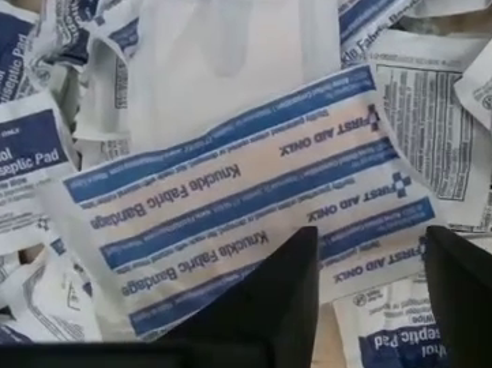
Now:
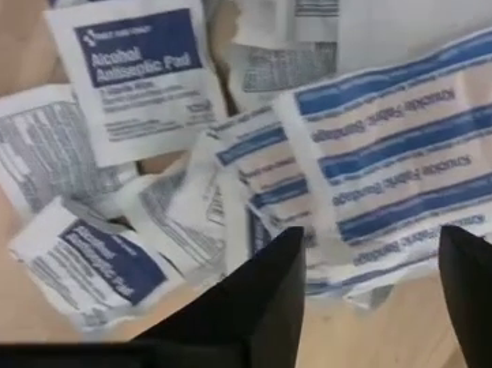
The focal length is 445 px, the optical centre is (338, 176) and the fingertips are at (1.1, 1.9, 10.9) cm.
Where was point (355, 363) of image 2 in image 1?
out of view
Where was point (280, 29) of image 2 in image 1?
[98, 121]
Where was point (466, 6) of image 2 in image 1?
[241, 85]
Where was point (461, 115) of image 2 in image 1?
[250, 190]
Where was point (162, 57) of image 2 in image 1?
[33, 155]
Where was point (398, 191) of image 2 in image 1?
[196, 275]
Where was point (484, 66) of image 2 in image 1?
[266, 140]
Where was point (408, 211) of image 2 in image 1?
[208, 297]
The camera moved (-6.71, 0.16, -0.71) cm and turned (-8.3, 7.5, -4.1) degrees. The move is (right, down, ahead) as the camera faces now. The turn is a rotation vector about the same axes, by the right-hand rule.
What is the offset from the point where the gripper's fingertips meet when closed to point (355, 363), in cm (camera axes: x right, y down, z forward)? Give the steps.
Match in image 1: out of view, so can't triangulate
Depth ≈ 16.0 cm
Right of the camera = (x - centre x) × depth / focal length = (355 - 338) × 16.0 / 445 = 0.6 cm
Down from the camera = (y - centre y) × depth / focal length = (363 - 176) × 16.0 / 445 = 6.7 cm
Offset = (right, down, depth) - fingertips = (0.6, 6.7, 16.0) - (1.1, 1.9, 10.9) = (-0.5, 4.8, 5.1) cm
Between the fingers? no
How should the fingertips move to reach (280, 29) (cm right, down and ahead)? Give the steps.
Match in image 1: (98, 121)
Lens distortion: small
Corrected for the turn = (98, 121) rotated by (8.3, -7.5, 4.1) degrees = (14, 24)
Disparity in x = 14 - 280 = -266 px
Pixels from centre = 14 - 338 = -324 px
Depth = (focal length × move right - pixels from centre × move ahead) / disparity = (445 × (-6.71) - (-324) × (-0.71)) / (-266) = (-2985.95 - 230.04) / (-266) = -3215.99 / (-266) = 12.1 cm
Right of the camera = (x - centre x) × depth / focal length = (280 - 338) × 12.1 / 445 = -1.6 cm
Down from the camera = (y - centre y) × depth / focal length = (29 - 176) × 12.1 / 445 = -4.0 cm
Offset = (right, down, depth) - fingertips = (-1.6, -4.0, 12.1) - (1.1, 1.9, 10.9) = (-2.7, -5.9, 1.2) cm
Between the fingers? no
